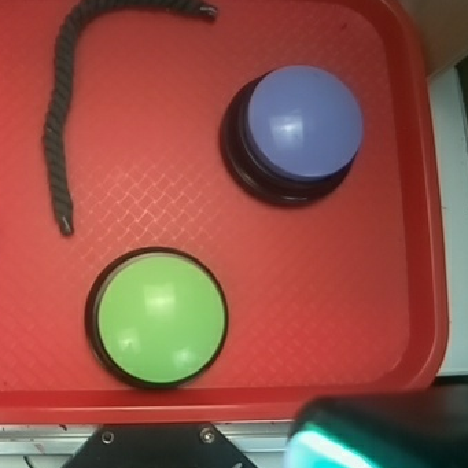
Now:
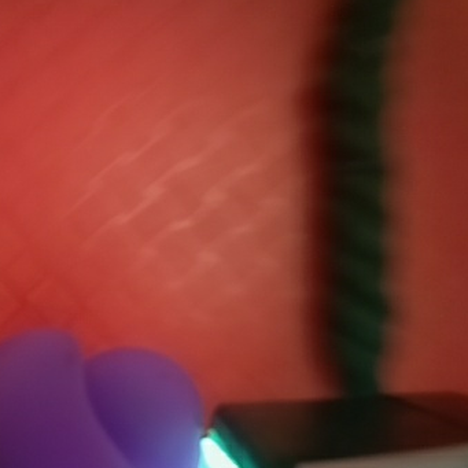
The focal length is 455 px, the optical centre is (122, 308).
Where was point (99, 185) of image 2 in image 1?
out of view
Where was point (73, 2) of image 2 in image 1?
out of view
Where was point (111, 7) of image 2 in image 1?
out of view
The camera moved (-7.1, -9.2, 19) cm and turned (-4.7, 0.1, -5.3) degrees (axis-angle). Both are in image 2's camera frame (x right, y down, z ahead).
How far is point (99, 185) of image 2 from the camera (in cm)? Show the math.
Same point in image 1: out of view, so can't triangulate
Depth ≈ 8.5 cm
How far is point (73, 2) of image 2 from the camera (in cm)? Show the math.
Same point in image 1: out of view, so can't triangulate
Depth ≈ 8.2 cm
